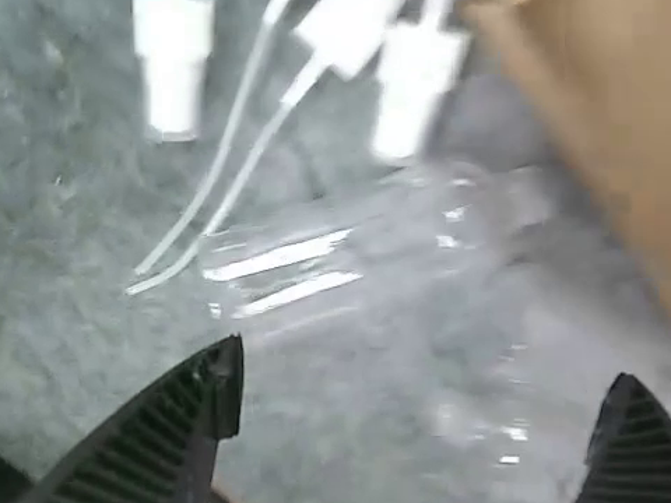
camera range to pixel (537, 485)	27.1 cm
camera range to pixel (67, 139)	21.1 cm
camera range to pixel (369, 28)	20.1 cm
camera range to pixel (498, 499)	27.2 cm
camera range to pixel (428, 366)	24.8 cm
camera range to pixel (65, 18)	19.8 cm
